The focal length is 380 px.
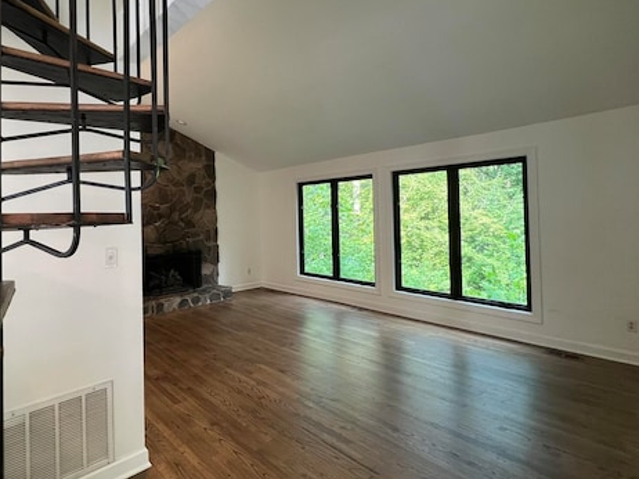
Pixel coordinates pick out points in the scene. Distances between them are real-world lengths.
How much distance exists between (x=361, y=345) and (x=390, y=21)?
3.04 meters

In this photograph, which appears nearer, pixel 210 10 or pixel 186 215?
pixel 210 10

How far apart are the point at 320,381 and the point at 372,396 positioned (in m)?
0.46

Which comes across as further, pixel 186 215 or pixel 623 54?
pixel 186 215

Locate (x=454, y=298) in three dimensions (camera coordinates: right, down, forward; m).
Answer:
(1.53, 0.67, 4.78)

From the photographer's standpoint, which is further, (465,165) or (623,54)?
(465,165)

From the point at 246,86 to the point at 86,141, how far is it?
9.76ft

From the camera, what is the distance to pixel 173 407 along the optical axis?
276 centimetres

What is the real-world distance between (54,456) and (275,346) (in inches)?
95.7

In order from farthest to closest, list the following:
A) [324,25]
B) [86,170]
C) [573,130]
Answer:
1. [573,130]
2. [324,25]
3. [86,170]

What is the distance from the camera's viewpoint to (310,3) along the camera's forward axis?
2956 mm

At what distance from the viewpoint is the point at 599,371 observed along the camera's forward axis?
3.59m

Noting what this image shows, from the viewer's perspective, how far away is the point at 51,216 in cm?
98

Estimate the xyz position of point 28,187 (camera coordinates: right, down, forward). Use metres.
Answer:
(-1.35, -0.24, 1.57)

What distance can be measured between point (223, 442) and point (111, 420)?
713mm

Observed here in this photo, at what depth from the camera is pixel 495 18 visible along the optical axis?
2802 mm

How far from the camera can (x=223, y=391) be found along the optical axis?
3.04 m

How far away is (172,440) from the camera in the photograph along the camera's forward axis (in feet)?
7.76

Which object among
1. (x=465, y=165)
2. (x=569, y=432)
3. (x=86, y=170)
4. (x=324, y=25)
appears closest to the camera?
(x=86, y=170)

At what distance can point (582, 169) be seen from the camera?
3835 millimetres

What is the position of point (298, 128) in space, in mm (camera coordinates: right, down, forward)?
(-323, -1540, 5100)

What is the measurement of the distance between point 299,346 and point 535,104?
3266 mm

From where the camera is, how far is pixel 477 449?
2443 mm
